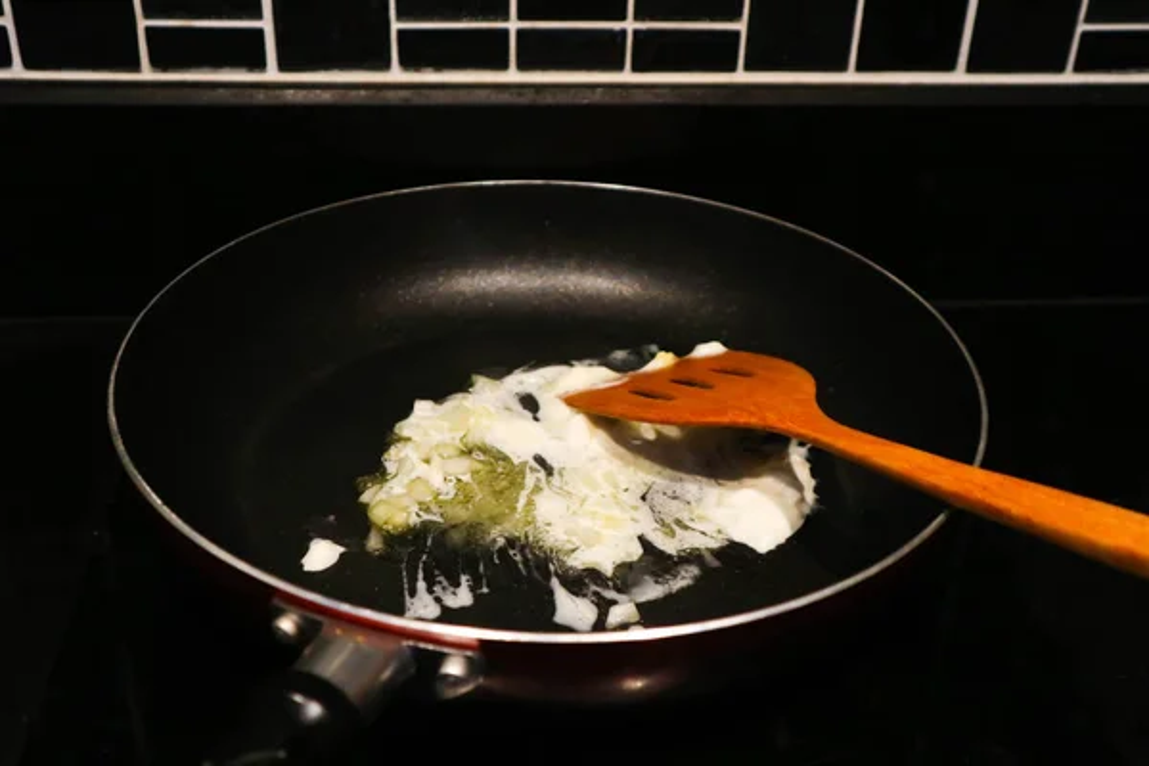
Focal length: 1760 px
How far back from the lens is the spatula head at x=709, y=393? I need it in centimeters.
~59.9 cm
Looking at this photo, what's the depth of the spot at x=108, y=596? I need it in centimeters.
~55.8 cm
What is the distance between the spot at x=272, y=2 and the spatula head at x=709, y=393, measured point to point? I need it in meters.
~0.213 m
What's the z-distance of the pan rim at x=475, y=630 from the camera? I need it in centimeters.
~46.9 cm
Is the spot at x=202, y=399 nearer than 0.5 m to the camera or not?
No
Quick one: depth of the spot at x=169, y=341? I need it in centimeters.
~61.8 cm
